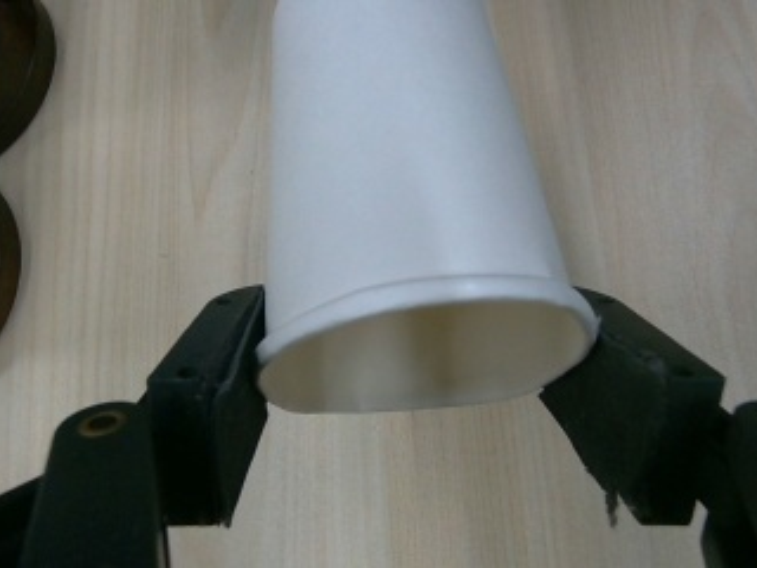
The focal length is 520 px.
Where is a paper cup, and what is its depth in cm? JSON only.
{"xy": [410, 294], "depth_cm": 6.2}
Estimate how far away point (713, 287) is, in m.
0.17
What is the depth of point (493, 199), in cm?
7.0
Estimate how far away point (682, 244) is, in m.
0.17
